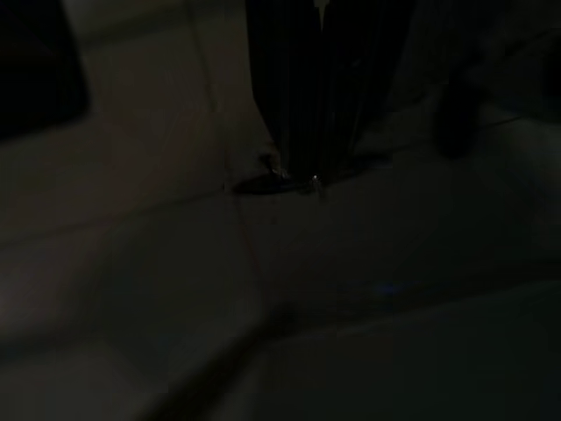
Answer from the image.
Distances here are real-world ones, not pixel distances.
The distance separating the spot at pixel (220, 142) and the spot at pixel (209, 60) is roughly 5.6 in.
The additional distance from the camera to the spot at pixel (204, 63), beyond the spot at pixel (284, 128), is 20.8 in.
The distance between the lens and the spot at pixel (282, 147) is 3.4 in.
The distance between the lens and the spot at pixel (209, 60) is 23.9 in.
